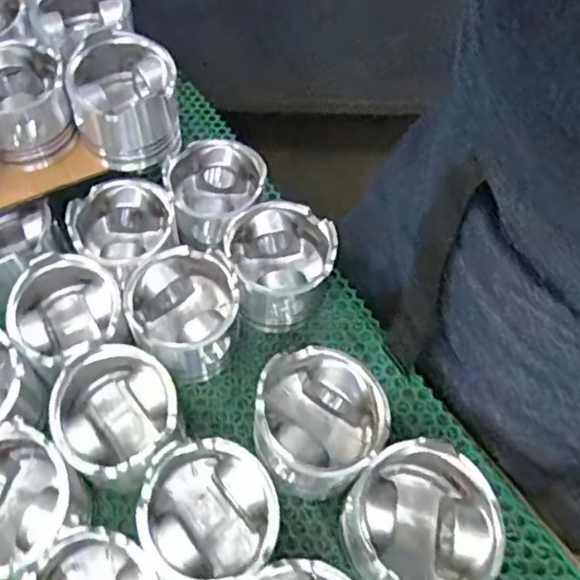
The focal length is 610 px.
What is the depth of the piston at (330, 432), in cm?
45.9
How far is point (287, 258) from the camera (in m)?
0.501
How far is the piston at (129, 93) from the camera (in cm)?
54.1
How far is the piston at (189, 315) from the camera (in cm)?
51.6
